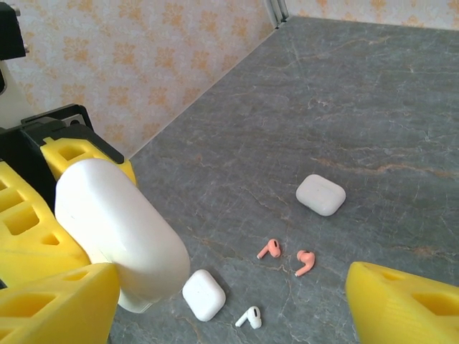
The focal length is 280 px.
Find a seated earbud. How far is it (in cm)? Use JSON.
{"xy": [306, 257], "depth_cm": 32.4}
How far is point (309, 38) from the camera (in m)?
0.618
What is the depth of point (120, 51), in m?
0.616
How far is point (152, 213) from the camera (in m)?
0.098
